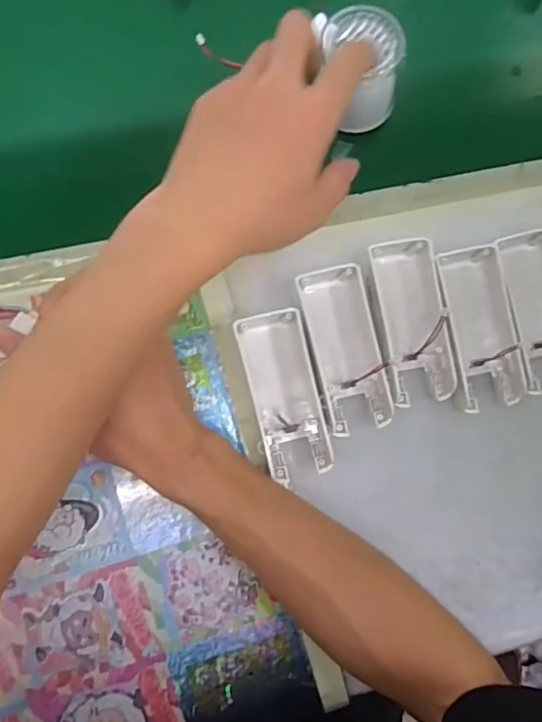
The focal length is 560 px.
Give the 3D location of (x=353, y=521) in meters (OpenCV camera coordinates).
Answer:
(0.058, 0.113, 0.383)

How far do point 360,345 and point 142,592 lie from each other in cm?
22.3

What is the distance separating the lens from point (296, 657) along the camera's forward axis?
366 mm

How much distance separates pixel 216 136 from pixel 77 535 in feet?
0.850

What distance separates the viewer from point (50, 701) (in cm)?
35.2

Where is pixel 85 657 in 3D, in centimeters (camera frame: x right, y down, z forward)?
(-12.2, 19.5, 35.6)

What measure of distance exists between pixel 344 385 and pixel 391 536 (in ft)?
0.365

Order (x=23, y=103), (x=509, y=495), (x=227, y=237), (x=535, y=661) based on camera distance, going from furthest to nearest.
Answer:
(x=535, y=661) → (x=23, y=103) → (x=509, y=495) → (x=227, y=237)

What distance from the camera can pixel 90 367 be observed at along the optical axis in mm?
257

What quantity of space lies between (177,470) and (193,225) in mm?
141

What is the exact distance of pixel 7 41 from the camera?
0.444 meters

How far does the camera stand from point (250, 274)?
1.292 ft

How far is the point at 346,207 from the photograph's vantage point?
16.26 inches

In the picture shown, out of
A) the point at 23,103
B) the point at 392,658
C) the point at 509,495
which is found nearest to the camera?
the point at 392,658

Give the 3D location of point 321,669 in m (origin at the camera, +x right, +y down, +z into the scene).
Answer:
(0.035, 0.213, 0.370)

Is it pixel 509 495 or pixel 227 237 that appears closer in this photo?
pixel 227 237

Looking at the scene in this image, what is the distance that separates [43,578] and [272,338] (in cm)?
21.8

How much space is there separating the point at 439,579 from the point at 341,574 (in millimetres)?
100

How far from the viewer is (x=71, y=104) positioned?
0.462 meters

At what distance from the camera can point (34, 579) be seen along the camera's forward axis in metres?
0.358

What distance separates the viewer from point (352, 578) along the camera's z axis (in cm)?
32.0

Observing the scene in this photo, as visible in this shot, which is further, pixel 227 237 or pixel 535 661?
pixel 535 661

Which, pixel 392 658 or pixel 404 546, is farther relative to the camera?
pixel 404 546
